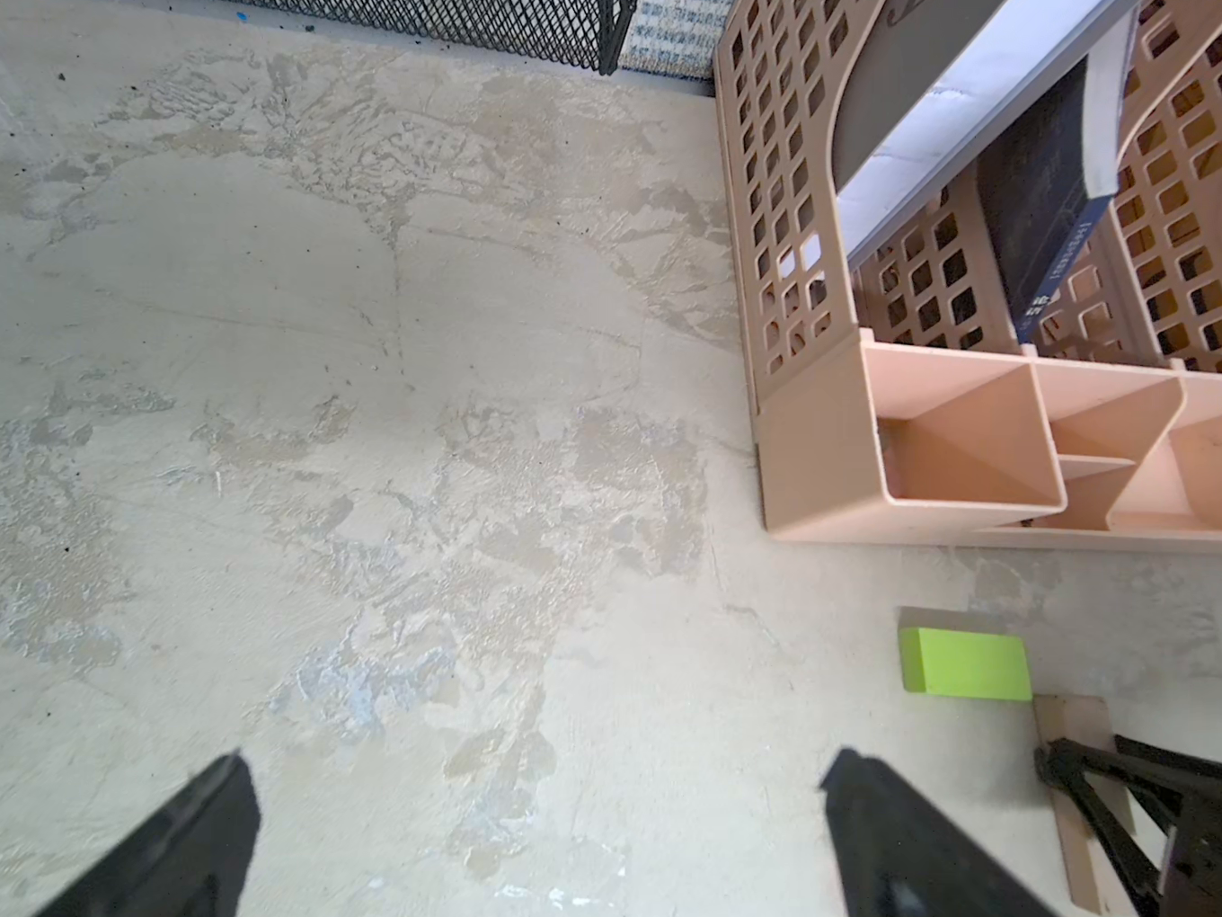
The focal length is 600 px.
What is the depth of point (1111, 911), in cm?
28.5
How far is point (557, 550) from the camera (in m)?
0.293
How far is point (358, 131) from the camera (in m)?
0.341
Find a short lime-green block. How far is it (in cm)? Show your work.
Position in the image: (952, 661)
Endpoints: (901, 659), (1027, 668)
Span in pixels = √((1027 - 901)² + (668 - 659)²) = 126 px
Actual span ≈ 6.3 cm
Depth = focal length × actual span / span in pixels = 600 × 6.3 / 126 = 30.0 cm
